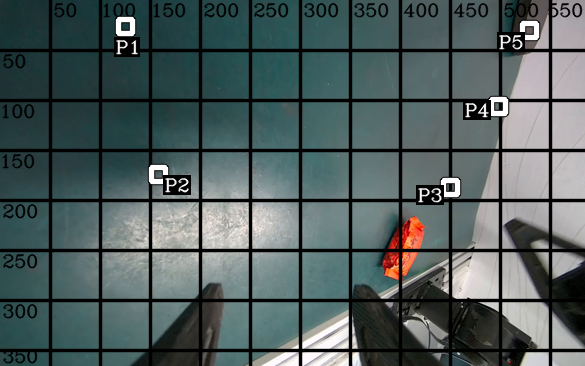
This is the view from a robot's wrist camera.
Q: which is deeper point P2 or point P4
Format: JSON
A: {"answer": "point P4"}
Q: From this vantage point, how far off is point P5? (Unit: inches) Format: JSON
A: {"answer_in": 16.0}
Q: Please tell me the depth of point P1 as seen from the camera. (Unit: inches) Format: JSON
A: {"answer_in": 4.5}
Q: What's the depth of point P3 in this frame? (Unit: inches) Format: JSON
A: {"answer_in": 16.6}
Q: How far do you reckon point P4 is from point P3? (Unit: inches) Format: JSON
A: {"answer_in": 8.6}
